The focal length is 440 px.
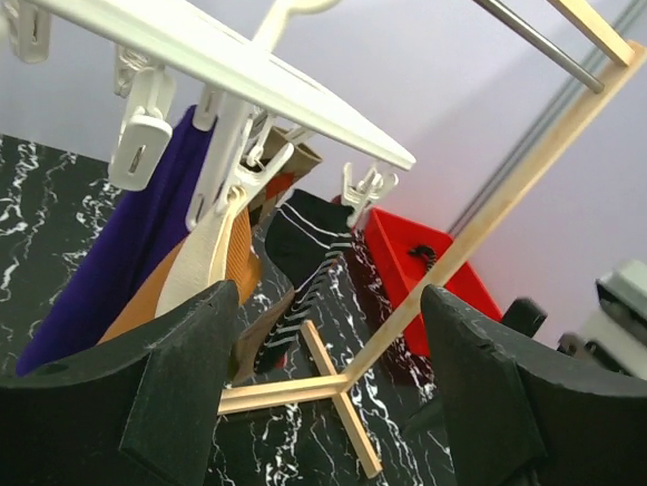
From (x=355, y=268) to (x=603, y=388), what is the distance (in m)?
0.964

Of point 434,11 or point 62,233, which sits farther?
point 434,11

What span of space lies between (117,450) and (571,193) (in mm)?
1121

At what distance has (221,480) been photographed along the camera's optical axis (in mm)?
522

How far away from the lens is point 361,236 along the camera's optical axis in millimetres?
1152

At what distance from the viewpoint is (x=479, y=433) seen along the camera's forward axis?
0.311 ft

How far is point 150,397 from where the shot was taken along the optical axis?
0.271 feet

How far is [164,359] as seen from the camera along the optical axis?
89 mm

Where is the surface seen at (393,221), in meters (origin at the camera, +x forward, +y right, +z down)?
(1.181, 0.192, -0.059)

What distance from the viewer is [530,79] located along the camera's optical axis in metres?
1.011

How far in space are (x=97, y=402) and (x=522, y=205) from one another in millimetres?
1181

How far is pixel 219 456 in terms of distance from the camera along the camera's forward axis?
543 mm

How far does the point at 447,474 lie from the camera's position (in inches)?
27.08

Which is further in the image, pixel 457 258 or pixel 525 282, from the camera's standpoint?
pixel 525 282

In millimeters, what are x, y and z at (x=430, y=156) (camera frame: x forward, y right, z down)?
(1085, 270, -218)

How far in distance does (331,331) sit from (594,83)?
0.579 meters

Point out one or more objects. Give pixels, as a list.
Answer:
- purple sock [123,246]
- hanger [201,45]

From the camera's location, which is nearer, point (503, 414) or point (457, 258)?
point (503, 414)
